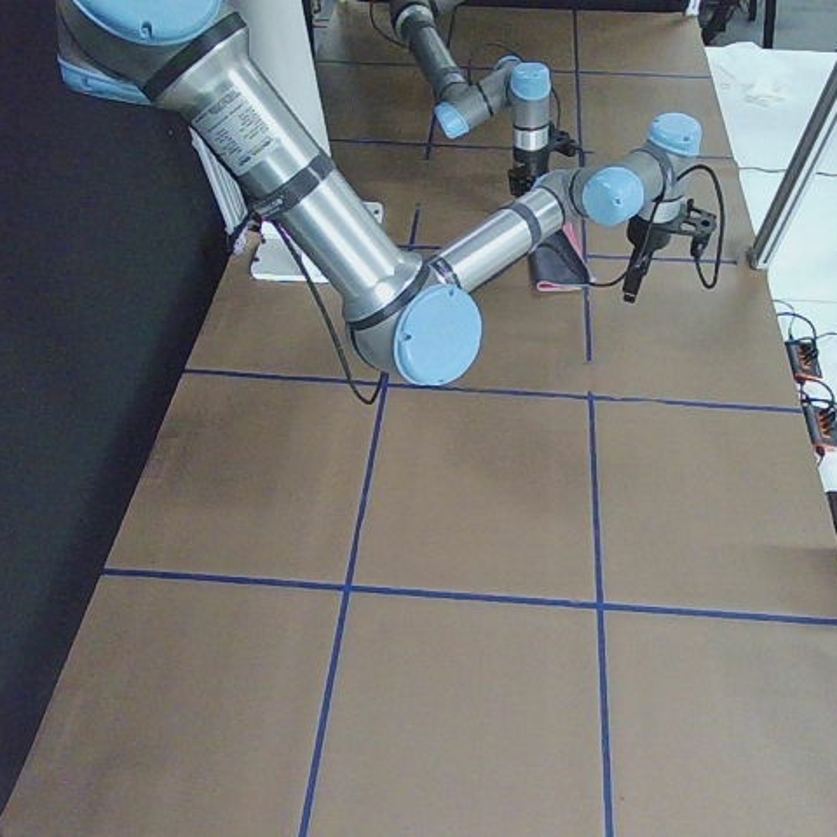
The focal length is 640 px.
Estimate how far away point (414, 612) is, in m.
1.002
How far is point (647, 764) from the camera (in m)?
0.884
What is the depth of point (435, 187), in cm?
161.9
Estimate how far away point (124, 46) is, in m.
0.544
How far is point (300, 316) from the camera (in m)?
1.359
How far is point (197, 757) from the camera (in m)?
0.887
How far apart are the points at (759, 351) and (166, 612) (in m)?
1.184
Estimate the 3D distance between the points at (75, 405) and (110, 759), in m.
0.547
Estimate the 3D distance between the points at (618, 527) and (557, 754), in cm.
36.3
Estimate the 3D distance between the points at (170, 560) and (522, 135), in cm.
104.7
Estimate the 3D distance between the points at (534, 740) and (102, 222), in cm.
107.3
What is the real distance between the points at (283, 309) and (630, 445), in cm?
77.0
